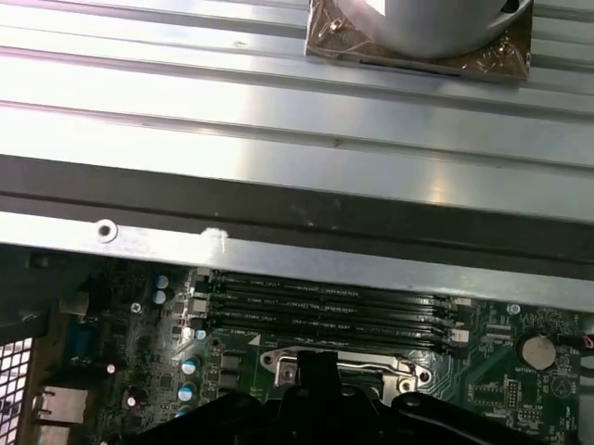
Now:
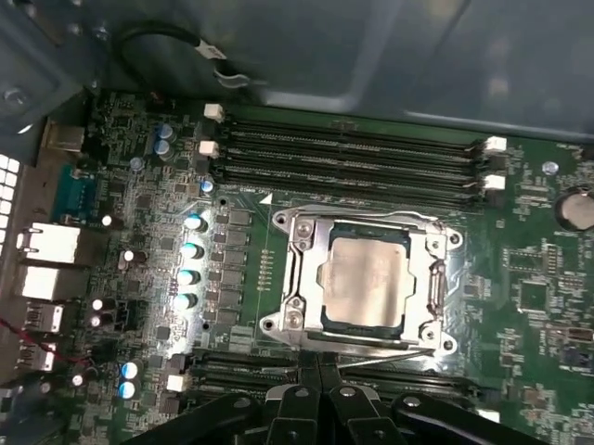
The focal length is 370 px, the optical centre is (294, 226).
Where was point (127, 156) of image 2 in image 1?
[128, 299]
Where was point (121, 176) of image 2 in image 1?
[123, 318]
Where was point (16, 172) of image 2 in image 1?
[29, 348]
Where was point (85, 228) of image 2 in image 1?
[92, 380]
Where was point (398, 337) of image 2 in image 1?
out of view
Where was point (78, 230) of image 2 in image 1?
[86, 392]
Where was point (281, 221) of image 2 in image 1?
[268, 362]
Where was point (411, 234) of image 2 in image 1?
[384, 376]
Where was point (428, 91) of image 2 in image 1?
hidden
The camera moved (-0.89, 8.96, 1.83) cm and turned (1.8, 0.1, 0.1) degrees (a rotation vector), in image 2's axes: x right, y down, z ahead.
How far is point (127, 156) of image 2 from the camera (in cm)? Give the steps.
Match in image 1: (128, 299)
Lens distortion: small
Corrected for the turn = (128, 299) rotated by (-1.8, -0.1, -0.1) degrees = (126, 312)
Parallax in y = 312 - 156 = 156 px
Pixels from centre = 312 - 226 = 86 px
Depth = (focal length * move down - pixels from centre * move ahead) / parallax = (370 * 8.96 - 86 * 1.83) / 156 = (3315.2 - 157.38) / 156 = 3157.82 / 156 = 20.2 cm
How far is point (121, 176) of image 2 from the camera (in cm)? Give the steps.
Match in image 1: (123, 318)
Lens distortion: small
Corrected for the turn = (123, 318) rotated by (-1.8, -0.1, -0.1) degrees = (121, 331)
Parallax in y = 331 - 176 = 155 px
Pixels from centre = 331 - 226 = 105 px
Depth = (focal length * move down - pixels from centre * move ahead) / parallax = (370 * 8.96 - 105 * 1.83) / 155 = (3315.2 - 192.15) / 155 = 3123.05 / 155 = 20.1 cm
